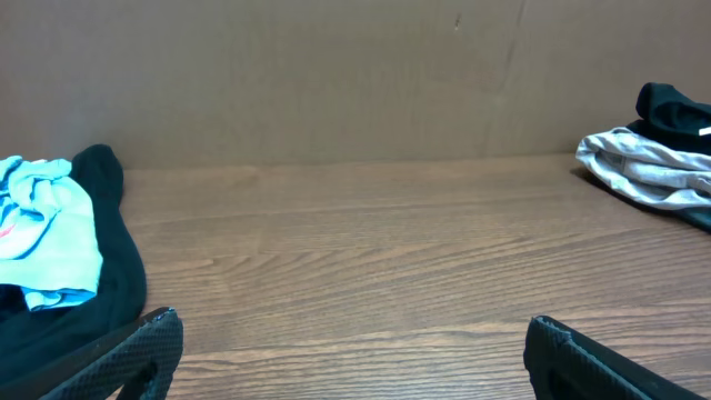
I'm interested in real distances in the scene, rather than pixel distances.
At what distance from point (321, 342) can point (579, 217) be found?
39.5 cm

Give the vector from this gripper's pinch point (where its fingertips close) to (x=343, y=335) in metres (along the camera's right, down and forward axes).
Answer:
(-0.010, 0.080, 0.211)

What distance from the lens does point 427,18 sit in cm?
52.1

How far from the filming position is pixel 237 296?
1.118ft

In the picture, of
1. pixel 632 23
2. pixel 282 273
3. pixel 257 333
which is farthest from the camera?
pixel 632 23

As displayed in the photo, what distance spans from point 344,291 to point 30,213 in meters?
0.356

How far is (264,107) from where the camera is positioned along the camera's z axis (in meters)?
0.556

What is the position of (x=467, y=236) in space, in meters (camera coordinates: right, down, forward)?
(0.134, 0.043, 0.441)

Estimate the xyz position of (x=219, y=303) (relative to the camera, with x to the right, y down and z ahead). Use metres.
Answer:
(-0.127, 0.095, 0.332)

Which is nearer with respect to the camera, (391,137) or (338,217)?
(338,217)

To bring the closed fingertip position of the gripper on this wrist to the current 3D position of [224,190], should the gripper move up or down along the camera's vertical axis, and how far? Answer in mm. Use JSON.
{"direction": "up", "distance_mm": 49}

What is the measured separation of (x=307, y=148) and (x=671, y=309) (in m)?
0.504

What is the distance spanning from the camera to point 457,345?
11.81 inches

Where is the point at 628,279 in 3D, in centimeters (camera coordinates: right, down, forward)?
(28.8, 8.3, 37.9)

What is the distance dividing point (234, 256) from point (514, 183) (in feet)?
1.421

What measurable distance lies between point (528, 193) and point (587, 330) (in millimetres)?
264

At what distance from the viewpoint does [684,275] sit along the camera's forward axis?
387 millimetres

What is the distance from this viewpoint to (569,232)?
0.455m

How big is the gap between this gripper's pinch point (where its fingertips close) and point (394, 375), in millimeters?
207

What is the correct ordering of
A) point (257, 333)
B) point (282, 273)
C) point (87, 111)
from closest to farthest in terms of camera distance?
point (257, 333) < point (282, 273) < point (87, 111)

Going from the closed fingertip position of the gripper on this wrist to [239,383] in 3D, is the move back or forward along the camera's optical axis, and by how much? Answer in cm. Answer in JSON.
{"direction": "forward", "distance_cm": 16.9}

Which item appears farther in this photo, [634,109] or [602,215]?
[634,109]

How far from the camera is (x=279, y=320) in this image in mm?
318

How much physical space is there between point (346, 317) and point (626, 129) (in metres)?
0.529

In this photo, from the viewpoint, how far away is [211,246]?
1.336ft

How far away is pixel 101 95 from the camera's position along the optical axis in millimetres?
508
